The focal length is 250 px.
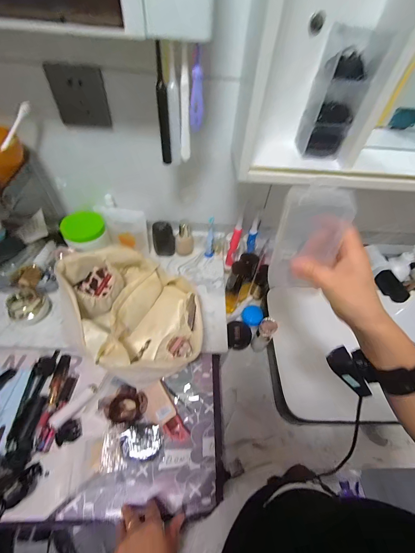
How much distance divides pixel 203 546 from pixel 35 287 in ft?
1.788

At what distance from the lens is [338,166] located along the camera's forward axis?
42.5 centimetres

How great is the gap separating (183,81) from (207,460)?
1.909ft

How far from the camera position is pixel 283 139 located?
0.447 m

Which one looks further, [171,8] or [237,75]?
[237,75]

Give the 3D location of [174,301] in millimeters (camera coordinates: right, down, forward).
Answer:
(-78, 60, 587)

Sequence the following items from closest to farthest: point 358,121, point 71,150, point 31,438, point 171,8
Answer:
1. point 171,8
2. point 358,121
3. point 31,438
4. point 71,150

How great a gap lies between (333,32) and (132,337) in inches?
23.41

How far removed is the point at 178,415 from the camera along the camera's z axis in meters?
0.465

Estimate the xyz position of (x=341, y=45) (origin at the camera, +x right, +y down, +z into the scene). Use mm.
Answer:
(188, -324, 349)

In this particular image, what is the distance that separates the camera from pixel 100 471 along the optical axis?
0.409 m

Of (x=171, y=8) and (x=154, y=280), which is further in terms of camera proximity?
(x=154, y=280)

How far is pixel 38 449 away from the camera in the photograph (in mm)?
413

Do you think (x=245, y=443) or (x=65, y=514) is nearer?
(x=65, y=514)

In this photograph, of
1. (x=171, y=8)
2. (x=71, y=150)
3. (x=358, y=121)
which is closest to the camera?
(x=171, y=8)

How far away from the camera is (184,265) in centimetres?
66.4

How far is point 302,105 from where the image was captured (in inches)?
16.20

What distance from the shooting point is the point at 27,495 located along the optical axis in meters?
0.385

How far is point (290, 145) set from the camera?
1.472ft

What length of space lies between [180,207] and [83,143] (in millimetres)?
226

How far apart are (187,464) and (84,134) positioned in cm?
62.1

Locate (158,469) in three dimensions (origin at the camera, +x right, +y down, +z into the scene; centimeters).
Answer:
(-8.3, 32.5, 42.0)

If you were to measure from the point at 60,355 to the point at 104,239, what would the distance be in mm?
273
